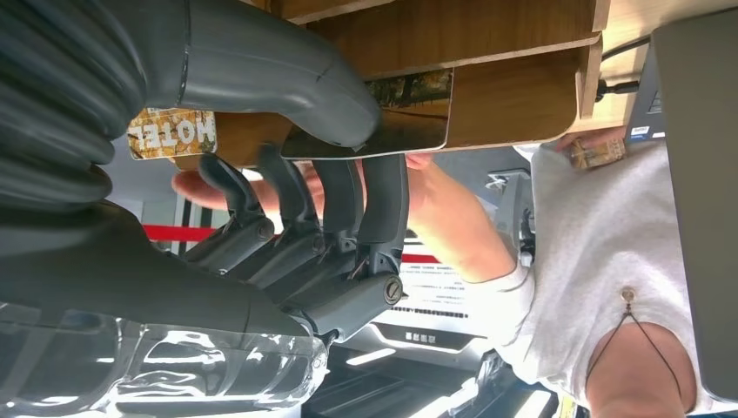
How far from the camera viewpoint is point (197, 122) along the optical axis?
15.7cm

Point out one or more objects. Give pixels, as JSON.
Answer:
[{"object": "card", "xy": [387, 118]}]
